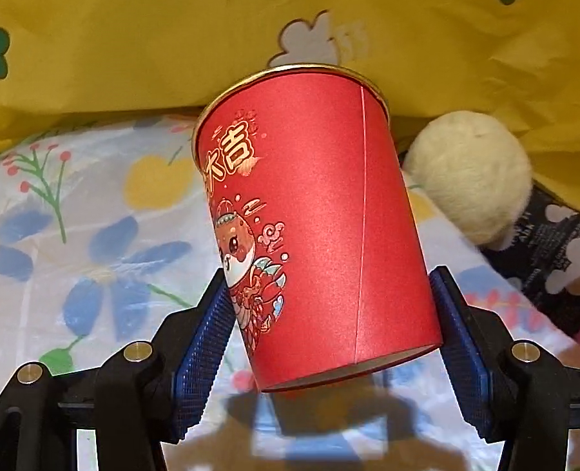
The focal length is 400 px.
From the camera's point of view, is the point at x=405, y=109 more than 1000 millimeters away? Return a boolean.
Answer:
false
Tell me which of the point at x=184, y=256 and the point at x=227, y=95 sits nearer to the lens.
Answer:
the point at x=227, y=95
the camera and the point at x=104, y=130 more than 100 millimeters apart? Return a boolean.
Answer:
true
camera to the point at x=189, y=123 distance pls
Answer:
approx. 342 millimeters
